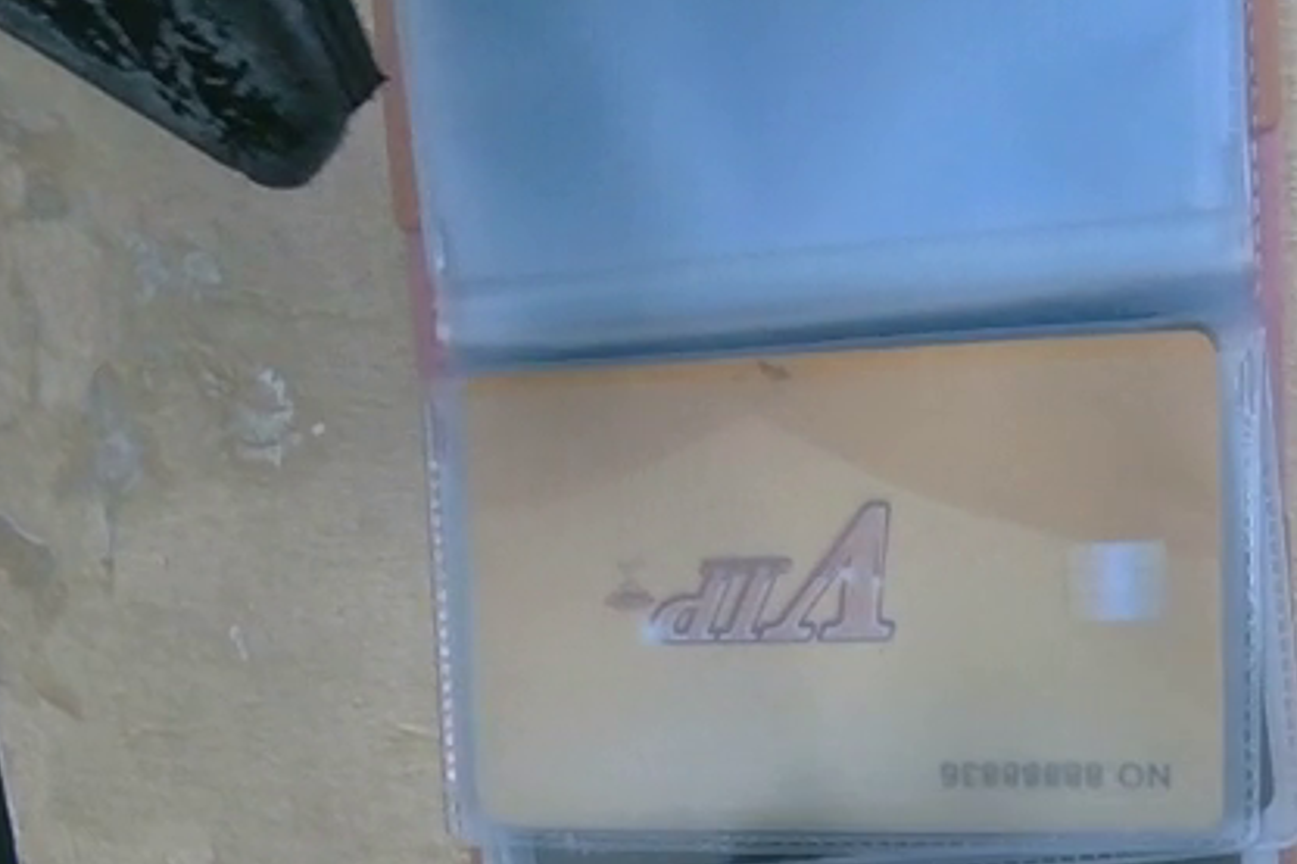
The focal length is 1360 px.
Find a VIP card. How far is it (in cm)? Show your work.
Pixel: (837, 581)
Edge pixels: (453, 613), (1229, 582)
Size in pixels = sqrt((1229 - 453)^2 + (613 - 582)^2) = 777 px
Physical size: about 8.9 cm
Distance from the camera = focal length * physical size / size in pixels = 1360 * 8.9 / 777 = 15.6 cm
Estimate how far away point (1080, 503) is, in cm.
14.6
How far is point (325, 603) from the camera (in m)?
0.183
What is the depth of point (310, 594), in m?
0.183
